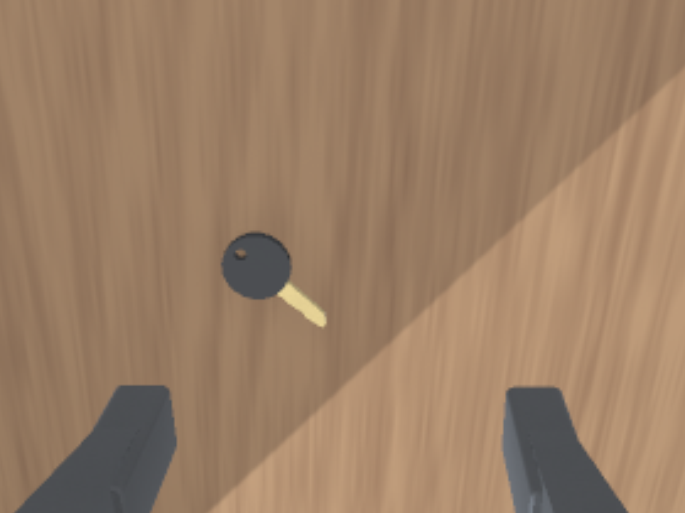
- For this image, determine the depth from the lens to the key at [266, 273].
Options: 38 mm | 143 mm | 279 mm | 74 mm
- 279 mm
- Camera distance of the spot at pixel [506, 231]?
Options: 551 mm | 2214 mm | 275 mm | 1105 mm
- 275 mm
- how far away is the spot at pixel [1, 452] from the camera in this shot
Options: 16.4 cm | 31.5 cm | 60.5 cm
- 31.5 cm
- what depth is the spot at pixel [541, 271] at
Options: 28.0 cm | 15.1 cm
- 28.0 cm
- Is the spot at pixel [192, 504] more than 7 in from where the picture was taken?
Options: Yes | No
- Yes
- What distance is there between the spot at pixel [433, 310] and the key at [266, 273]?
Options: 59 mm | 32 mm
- 59 mm
